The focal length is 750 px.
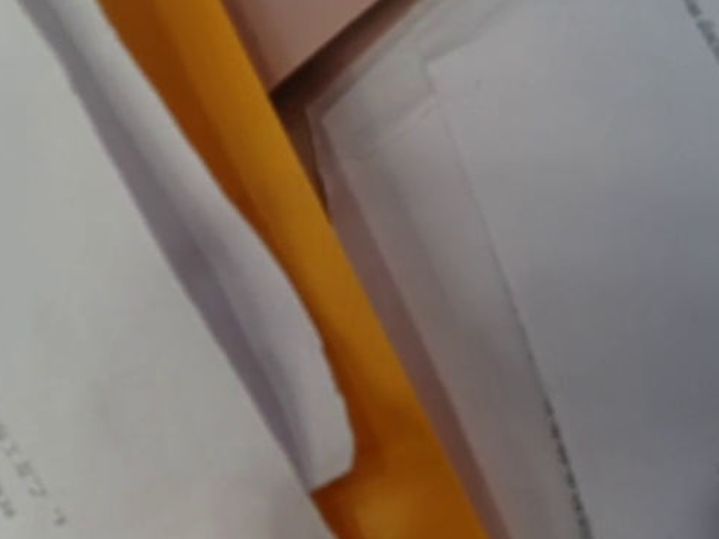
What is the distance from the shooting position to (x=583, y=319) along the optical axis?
123 millimetres

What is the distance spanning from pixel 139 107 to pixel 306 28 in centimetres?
3.6

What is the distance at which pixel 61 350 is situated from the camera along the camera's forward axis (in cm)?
12.5

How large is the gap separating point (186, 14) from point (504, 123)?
6.2cm

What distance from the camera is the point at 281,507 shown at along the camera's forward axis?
0.118m

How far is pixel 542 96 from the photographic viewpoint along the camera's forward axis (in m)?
0.133

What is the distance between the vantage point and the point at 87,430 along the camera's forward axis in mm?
123

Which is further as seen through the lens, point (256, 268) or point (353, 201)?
point (353, 201)

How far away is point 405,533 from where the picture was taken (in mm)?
118

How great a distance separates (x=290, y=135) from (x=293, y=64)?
15 millimetres

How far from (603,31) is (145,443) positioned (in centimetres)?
10.9

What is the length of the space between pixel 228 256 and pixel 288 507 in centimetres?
4.2

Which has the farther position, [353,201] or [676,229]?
[353,201]

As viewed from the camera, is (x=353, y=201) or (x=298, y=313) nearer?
(x=298, y=313)

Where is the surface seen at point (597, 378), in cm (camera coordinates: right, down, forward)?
(3.9, 1.8, 12.0)

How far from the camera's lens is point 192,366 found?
0.120 m

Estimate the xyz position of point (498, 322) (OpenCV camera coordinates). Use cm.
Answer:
(2.4, 0.9, 12.8)

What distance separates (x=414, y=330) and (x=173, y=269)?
0.043 m

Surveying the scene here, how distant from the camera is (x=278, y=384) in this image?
120 millimetres

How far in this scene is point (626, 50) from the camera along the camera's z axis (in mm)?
130

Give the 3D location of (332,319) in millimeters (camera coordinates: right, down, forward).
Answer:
(-4, 8, 122)
